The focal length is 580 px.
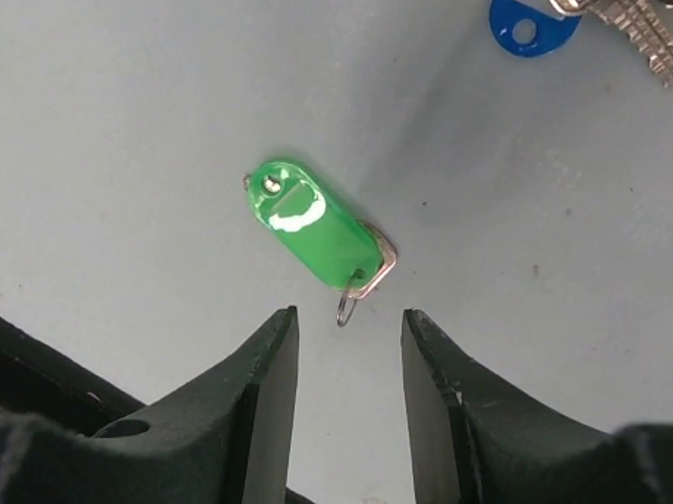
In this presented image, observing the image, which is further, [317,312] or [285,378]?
[317,312]

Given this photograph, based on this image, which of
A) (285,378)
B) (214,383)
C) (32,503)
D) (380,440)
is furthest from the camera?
(380,440)

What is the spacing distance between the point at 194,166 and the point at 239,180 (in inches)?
0.60

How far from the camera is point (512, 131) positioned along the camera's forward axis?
0.518ft

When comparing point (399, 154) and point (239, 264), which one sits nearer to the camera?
point (399, 154)

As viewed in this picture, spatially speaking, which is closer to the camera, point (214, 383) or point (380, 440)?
point (214, 383)

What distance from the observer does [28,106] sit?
18.4 centimetres

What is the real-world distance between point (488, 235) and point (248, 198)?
75 mm

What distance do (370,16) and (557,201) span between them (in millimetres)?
74

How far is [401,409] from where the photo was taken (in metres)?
0.208

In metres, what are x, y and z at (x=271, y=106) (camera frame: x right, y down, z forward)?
(-0.019, -0.043, 0.168)

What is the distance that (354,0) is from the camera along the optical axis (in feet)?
0.498

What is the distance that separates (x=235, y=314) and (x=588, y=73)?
135 mm

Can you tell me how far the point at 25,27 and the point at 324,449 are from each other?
0.177 m

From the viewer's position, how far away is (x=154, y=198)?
19.0cm

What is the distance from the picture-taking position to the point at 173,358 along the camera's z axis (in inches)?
8.60

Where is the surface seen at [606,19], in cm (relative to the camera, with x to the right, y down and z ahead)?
(6.7, -5.7, 13.8)

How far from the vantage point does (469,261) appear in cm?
17.7

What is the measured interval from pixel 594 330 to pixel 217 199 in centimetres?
12.7

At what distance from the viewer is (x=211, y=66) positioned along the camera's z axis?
0.548ft

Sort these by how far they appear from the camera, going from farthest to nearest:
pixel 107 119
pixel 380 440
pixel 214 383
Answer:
pixel 380 440
pixel 107 119
pixel 214 383

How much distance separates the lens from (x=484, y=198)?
16.8 cm

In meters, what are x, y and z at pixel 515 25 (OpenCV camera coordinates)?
(0.046, -0.058, 0.145)
